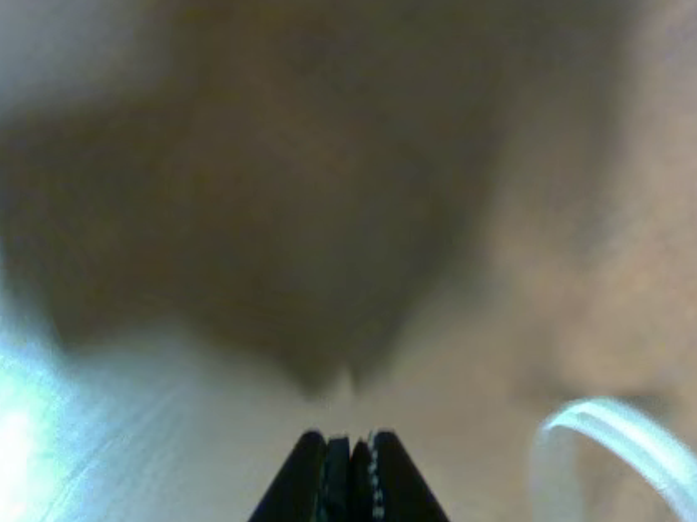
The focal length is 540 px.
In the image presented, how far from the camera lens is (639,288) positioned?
131 millimetres

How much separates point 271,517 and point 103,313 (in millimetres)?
44

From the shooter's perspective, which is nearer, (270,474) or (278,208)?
(278,208)

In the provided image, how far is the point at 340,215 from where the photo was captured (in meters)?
0.09

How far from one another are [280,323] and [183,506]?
0.04 meters

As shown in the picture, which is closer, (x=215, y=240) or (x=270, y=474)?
(x=215, y=240)

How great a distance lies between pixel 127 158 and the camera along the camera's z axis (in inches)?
3.09

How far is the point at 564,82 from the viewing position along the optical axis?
0.10m

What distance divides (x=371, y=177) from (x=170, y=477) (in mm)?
68

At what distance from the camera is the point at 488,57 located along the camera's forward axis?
0.09m

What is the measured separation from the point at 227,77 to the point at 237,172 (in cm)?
1.4

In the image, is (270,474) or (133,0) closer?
(133,0)

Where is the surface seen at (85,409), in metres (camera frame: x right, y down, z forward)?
(-0.045, 0.025, 0.091)

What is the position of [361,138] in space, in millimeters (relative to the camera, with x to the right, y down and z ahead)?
(2, -20, 91)

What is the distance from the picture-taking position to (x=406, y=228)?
10.0cm

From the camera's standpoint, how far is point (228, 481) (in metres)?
0.11

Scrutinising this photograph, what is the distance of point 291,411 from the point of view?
0.351ft

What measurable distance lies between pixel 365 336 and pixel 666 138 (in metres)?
0.08

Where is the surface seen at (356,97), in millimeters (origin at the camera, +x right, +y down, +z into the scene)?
(1, -26, 87)

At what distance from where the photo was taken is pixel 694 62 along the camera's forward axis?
11.1cm

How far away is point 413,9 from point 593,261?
0.231ft
